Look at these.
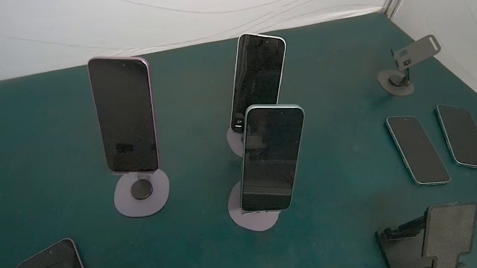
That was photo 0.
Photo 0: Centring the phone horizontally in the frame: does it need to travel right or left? Right
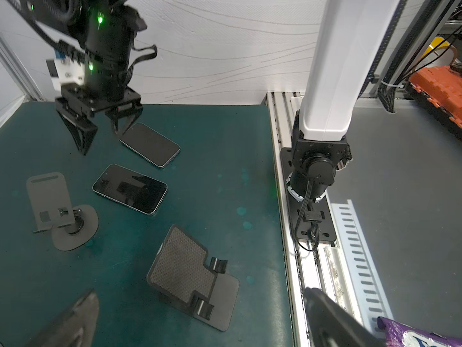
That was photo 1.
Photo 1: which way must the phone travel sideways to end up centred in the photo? Right
